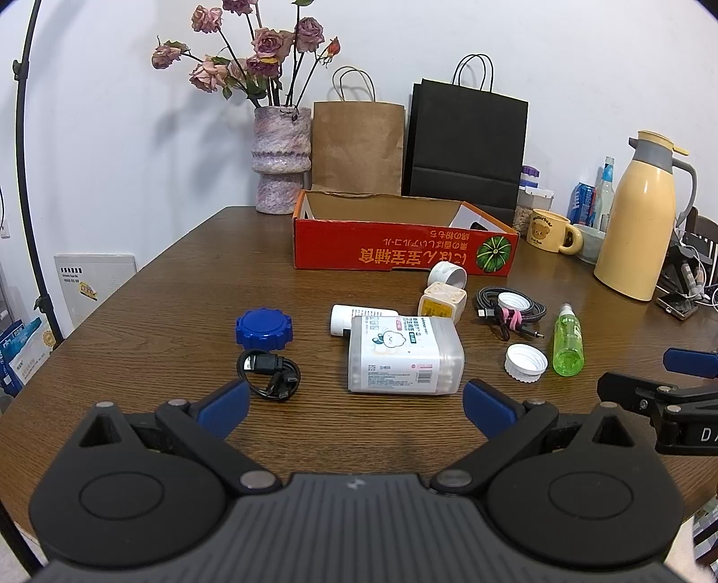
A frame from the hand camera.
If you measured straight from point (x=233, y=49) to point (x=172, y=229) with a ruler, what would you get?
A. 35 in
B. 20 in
B
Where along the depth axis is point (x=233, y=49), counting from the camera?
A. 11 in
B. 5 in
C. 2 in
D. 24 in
D
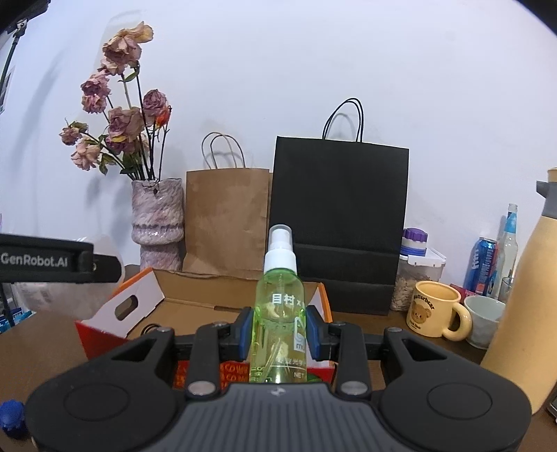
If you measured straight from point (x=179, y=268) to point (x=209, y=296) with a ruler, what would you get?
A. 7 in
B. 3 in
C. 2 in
A
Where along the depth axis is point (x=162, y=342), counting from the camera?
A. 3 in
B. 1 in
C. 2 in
A
